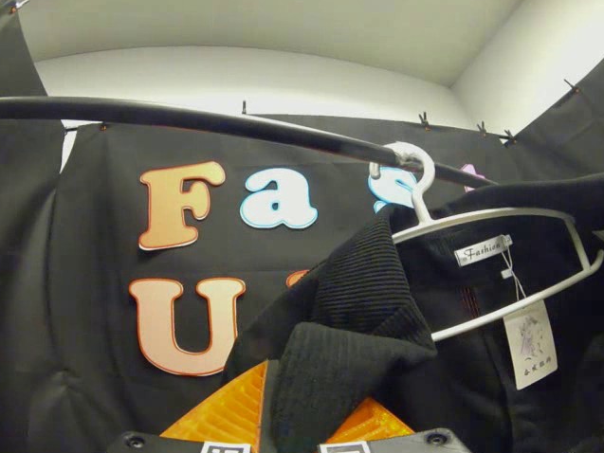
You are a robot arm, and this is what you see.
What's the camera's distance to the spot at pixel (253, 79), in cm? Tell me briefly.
Measured from the camera, the spot at pixel (253, 79) is 157.3 cm away.
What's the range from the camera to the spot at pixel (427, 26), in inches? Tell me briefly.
The spot at pixel (427, 26) appears at a camera distance of 60.9 in.
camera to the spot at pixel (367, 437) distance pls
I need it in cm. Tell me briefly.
The spot at pixel (367, 437) lies at roughly 7.2 cm from the camera.
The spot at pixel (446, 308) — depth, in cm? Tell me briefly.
In camera coordinates, the spot at pixel (446, 308) has a depth of 21.8 cm.
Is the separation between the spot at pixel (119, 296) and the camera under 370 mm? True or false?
False
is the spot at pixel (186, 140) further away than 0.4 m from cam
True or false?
True
